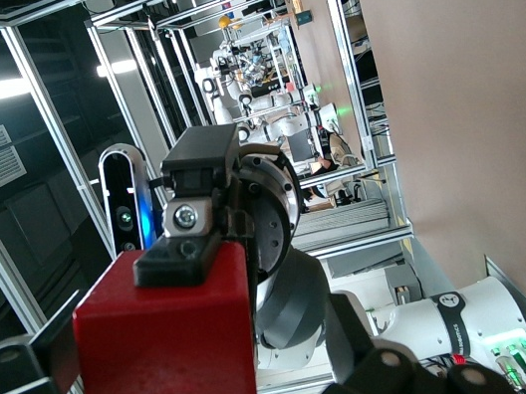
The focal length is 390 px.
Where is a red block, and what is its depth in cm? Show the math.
Pixel: (148, 341)
Endpoints: (74, 334), (250, 318)
Apparent size = √((250 − 74)² + (334 − 318)²) = 177 px
True size ≈ 4.8 cm
Depth = focal length × true size ÷ apparent size = 390 × 4.8 ÷ 177 = 10.6 cm
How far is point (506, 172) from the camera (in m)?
0.67
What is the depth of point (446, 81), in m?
0.80
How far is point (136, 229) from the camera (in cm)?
19.6
